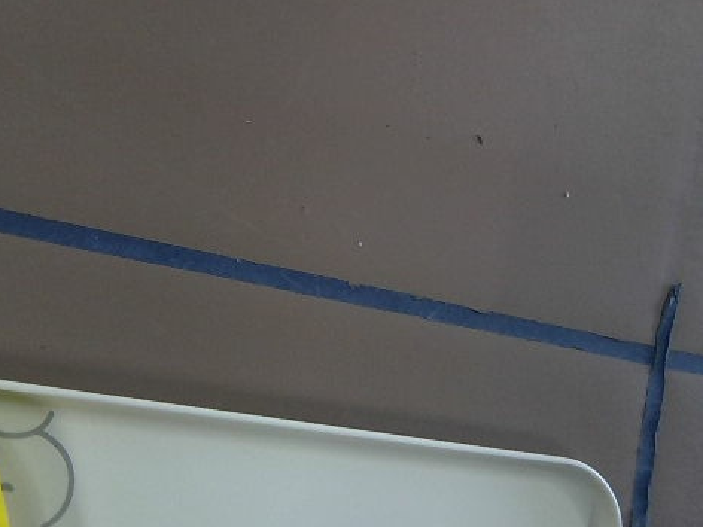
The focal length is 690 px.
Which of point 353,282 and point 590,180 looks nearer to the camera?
point 353,282

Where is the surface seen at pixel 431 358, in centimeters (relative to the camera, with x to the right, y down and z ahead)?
(3.8, 4.5, 33.2)

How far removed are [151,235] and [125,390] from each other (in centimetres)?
6.8

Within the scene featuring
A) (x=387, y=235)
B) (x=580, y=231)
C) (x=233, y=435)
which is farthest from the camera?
(x=580, y=231)

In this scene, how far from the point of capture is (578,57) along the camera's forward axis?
1.175ft

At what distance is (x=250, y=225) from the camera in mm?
317

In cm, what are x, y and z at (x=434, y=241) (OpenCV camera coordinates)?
(4.0, -1.0, 33.6)

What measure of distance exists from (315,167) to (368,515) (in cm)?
16.3

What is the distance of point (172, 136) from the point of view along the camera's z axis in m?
0.311

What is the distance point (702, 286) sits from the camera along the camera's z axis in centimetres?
36.7

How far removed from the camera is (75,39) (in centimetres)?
30.4

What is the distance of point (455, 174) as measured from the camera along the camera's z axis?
34.0 cm

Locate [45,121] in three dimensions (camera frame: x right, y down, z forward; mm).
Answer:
(-133, -62, 300)

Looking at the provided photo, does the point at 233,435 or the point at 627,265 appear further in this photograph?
the point at 627,265

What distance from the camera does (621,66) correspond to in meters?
0.363

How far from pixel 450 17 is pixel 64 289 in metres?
0.224

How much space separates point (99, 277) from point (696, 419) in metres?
0.305

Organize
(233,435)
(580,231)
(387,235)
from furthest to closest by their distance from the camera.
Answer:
(580,231)
(387,235)
(233,435)

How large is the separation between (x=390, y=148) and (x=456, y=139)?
3.4cm

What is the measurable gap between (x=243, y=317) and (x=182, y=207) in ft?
0.186

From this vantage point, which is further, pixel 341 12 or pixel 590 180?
pixel 590 180

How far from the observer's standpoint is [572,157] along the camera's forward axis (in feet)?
1.162

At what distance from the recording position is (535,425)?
1.122ft
